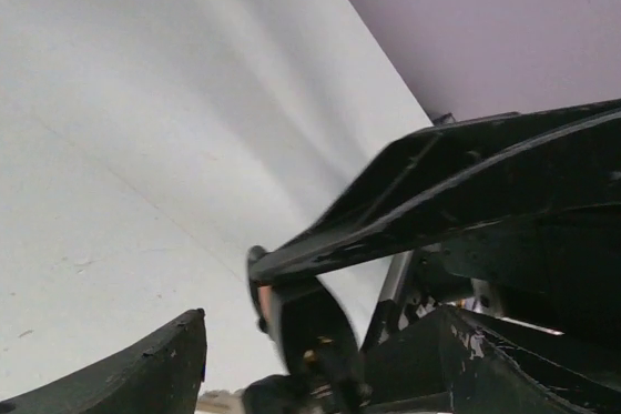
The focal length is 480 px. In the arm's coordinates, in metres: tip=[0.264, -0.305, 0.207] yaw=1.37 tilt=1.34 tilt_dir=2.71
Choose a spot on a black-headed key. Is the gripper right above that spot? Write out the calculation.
Black-headed key: pixel (284, 410)
Where the gripper would land: (321, 318)
Gap right in the image ≈ -0.008 m
Gap up in the image ≈ -0.027 m
Image right, in the arm's axes = (cos(yaw), sin(yaw)) = (cos(1.37), sin(1.37)) = (0.199, 0.980)
Image up, in the arm's axes = (-sin(yaw), cos(yaw)) = (-0.980, 0.199)
Move = gap right · image right + gap up · image up = -0.008 · (0.199, 0.980) + (-0.027) · (-0.980, 0.199) = (0.025, -0.013) m
Target = tip + move = (0.264, -0.305) + (0.025, -0.013) = (0.289, -0.318) m
Distance to move = √(0.025² + (-0.013)²) = 0.028 m
Lined up (within 0.02 m)? 0.028 ≥ 0.02, so no
